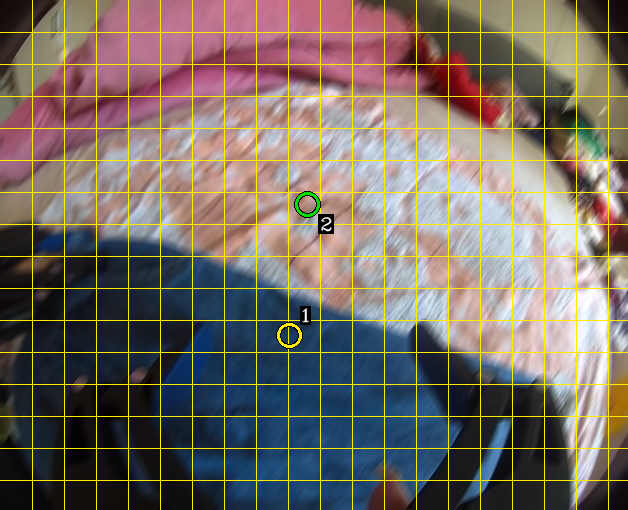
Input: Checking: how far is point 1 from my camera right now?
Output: approximately 123 millimetres
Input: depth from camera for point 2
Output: approximately 190 millimetres
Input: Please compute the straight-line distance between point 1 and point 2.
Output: approximately 107 millimetres
